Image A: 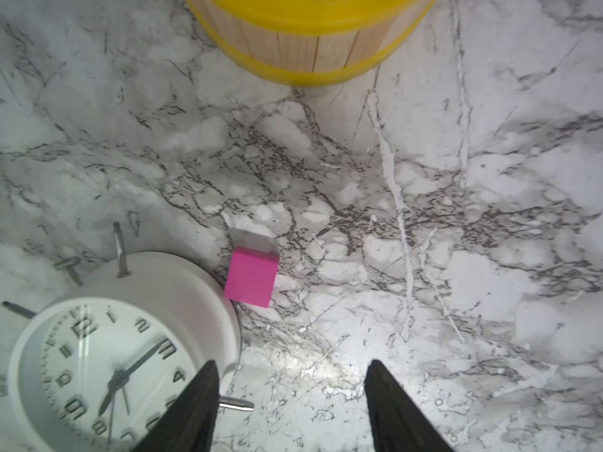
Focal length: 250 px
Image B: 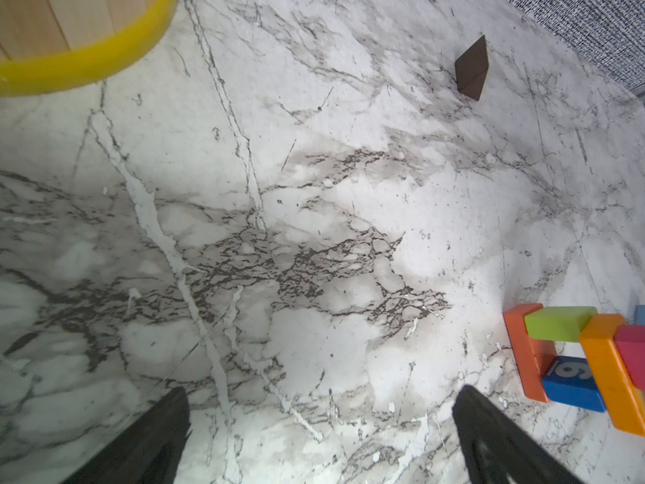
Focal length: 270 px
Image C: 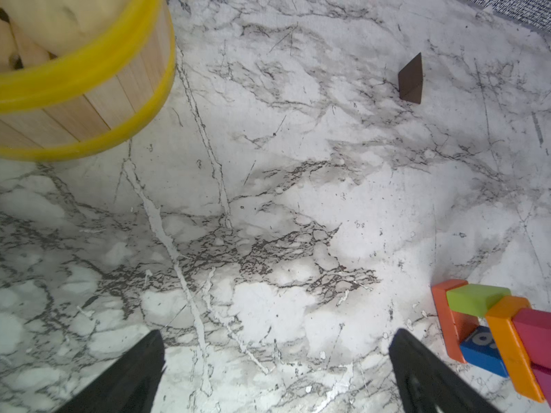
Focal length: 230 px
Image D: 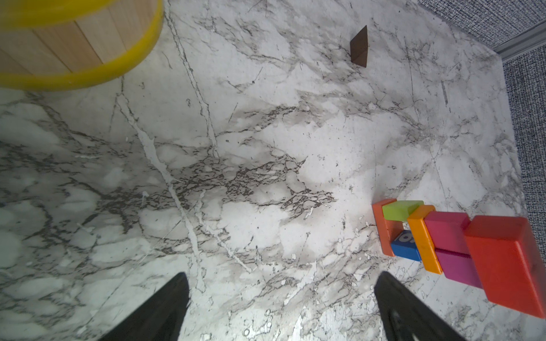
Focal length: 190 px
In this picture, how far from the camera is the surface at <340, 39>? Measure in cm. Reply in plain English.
Maybe 25.1 cm.
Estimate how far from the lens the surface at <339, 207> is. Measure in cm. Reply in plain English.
Maybe 21.9 cm.
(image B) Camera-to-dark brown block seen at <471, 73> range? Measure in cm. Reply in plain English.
The dark brown block seen at <471, 73> sits about 23.0 cm away.
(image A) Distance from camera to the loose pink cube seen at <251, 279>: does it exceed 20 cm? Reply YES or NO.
NO.
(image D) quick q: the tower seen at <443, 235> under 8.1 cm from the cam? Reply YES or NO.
NO.
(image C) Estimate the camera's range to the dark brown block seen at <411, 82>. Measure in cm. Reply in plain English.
Estimated at 23.1 cm.
